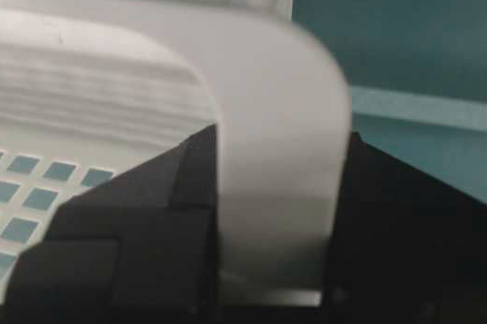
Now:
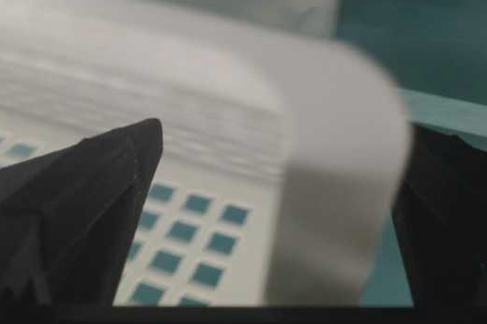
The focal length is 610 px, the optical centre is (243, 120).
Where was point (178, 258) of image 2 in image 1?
hidden
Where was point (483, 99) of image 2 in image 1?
[450, 94]
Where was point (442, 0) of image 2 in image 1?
[408, 8]
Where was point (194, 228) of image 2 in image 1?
hidden
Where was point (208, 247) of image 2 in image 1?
hidden
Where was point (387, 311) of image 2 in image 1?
on the gripper
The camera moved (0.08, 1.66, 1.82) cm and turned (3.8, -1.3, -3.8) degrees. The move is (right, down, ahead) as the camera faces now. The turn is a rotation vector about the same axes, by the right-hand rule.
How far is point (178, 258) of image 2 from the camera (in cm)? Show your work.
In image 1: hidden, so can't triangulate
Estimated depth ≈ 20.8 cm
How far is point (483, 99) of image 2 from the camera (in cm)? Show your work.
In image 1: (450, 94)
Lens distortion: small
Without the rotation = (450, 94) rotated by (-3.8, 1.3, 3.8) degrees = (466, 149)
Parallax in y = 149 − 99 = 50 px
Pixels from centre = 149 − 120 = 29 px
Depth = (focal length × move down − pixels from centre × move ahead) ÷ parallax = (610 × 1.66 − 29 × 1.82) ÷ 50 = (1012.6 − 52.78) ÷ 50 = 959.82 ÷ 50 = 19.2 cm
